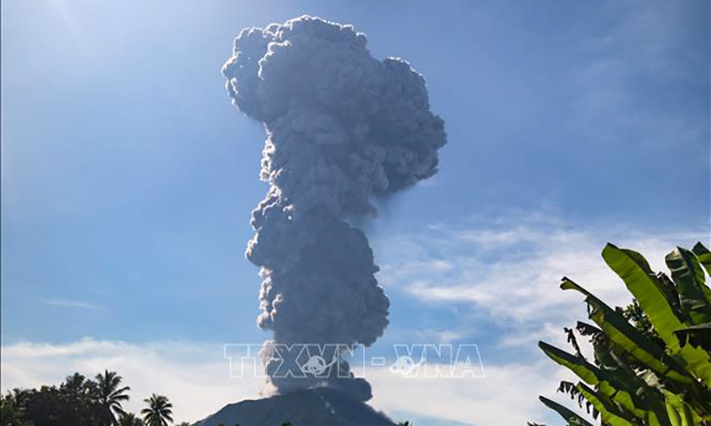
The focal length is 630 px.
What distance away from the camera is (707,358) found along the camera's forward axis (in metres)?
7.50

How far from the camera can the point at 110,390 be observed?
65.4 meters

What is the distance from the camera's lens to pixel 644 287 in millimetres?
7789

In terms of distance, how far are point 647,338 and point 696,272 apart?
124 cm

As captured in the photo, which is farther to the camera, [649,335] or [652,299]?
[649,335]

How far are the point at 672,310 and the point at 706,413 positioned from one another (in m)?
1.45

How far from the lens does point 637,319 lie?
18.4 metres

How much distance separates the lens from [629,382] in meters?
8.49

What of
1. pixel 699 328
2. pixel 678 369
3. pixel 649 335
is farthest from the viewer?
pixel 649 335

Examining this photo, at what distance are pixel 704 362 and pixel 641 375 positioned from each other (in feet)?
4.51

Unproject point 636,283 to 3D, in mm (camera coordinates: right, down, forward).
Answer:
(3470, 872, 7785)

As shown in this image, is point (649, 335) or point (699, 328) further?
point (649, 335)

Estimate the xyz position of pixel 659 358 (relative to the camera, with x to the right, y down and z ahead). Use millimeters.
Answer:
(4024, 1926, 8367)

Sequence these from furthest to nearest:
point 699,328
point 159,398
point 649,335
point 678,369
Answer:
point 159,398 > point 649,335 > point 678,369 > point 699,328

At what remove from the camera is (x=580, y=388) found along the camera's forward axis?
9359 mm

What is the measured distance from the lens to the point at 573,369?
30.4 ft

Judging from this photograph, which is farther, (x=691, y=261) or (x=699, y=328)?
(x=691, y=261)

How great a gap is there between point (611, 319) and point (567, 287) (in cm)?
71

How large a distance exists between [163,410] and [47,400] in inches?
462

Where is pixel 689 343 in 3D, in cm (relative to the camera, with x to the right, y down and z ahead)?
(389, 152, 736)

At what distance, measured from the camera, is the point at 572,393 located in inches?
443

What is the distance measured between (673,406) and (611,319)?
4.45ft

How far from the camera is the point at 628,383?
334 inches
